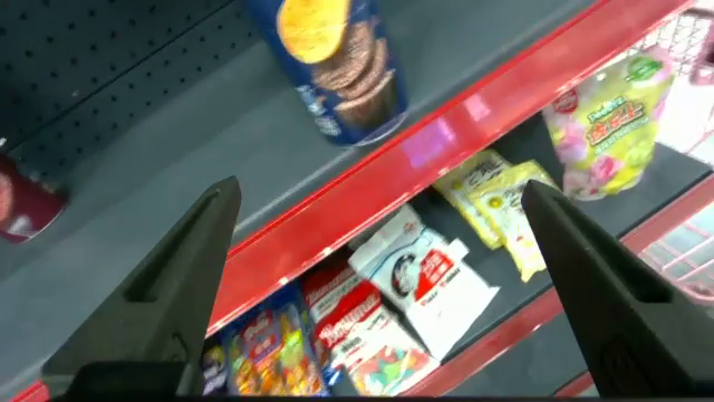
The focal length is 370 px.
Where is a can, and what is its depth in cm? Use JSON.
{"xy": [326, 35], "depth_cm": 18.5}
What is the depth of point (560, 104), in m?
0.508
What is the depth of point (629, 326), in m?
0.078
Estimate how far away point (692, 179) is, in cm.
56.3
